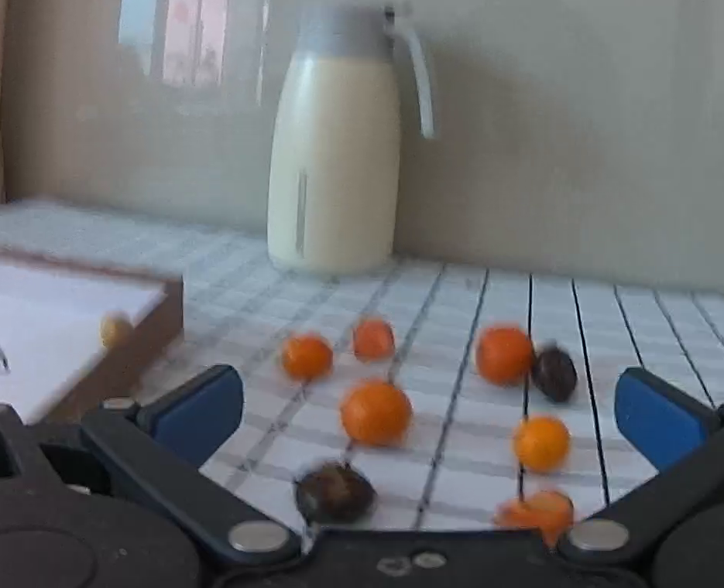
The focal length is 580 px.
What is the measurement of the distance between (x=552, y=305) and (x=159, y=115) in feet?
1.829

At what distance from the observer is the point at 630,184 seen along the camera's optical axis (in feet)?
1.931

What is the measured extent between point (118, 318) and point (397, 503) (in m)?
0.244

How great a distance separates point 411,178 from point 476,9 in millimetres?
209

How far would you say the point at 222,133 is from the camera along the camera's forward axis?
707mm

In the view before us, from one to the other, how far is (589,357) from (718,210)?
0.288 meters

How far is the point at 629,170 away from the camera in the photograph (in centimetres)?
58.4

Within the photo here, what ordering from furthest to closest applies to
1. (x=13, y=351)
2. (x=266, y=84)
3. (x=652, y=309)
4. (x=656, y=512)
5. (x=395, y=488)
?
(x=266, y=84), (x=652, y=309), (x=13, y=351), (x=395, y=488), (x=656, y=512)

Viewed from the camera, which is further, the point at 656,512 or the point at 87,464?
the point at 87,464

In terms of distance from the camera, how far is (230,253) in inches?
25.40

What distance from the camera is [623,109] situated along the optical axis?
566 mm

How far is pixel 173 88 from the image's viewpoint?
27.96 inches

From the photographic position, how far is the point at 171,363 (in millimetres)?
406

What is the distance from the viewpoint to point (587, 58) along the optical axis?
1.838 feet

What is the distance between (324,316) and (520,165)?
288 millimetres

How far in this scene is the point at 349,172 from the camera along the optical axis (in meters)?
0.555

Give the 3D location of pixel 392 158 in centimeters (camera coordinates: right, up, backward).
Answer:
(3.0, 13.8, -57.8)

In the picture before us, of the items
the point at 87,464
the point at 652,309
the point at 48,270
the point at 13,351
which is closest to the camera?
the point at 87,464

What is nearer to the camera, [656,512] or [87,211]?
[656,512]

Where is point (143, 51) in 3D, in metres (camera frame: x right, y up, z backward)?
(-0.311, 0.324, -0.708)

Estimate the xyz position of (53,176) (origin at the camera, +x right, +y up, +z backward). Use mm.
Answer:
(-495, 172, -810)

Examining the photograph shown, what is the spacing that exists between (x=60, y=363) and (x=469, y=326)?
340 millimetres

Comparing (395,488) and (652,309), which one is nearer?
(395,488)
